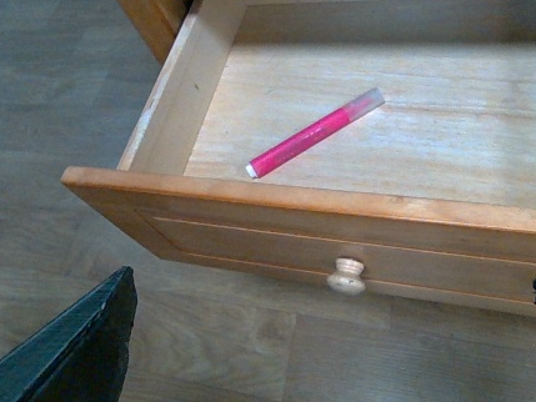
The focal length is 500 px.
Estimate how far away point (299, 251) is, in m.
0.33
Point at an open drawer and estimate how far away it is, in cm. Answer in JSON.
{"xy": [265, 225], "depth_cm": 30.2}
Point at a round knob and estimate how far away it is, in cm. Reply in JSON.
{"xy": [347, 272], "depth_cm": 31.3}
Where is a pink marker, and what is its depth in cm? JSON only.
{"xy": [314, 132], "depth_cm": 40.7}
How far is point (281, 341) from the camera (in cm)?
64.2
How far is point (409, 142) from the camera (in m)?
0.39
